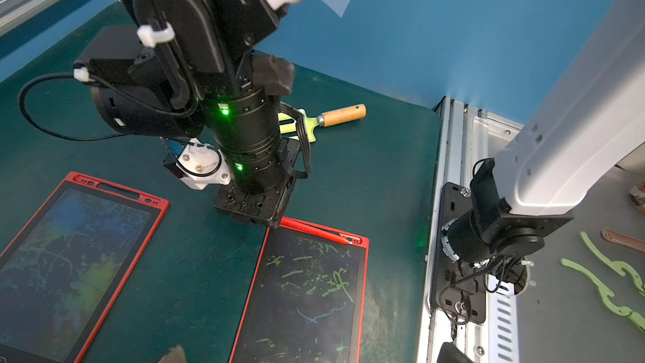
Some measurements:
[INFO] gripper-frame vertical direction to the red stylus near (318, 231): down
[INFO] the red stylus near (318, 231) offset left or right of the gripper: right by 1.1 centimeters
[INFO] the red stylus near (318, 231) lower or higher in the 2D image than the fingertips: higher
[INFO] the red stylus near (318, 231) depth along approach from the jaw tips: 23.7 centimeters
